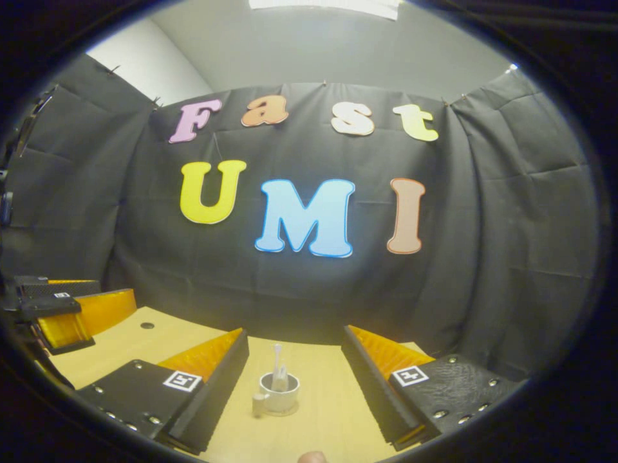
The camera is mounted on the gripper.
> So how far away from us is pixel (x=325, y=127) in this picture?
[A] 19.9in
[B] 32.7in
B
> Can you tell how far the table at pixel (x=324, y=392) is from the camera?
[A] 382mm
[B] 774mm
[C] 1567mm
A
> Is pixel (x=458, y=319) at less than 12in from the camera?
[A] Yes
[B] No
B
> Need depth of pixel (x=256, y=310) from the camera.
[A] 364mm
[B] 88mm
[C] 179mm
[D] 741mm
D
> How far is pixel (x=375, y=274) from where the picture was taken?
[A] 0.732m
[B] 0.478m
A
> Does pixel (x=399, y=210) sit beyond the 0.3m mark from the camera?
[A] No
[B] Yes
B
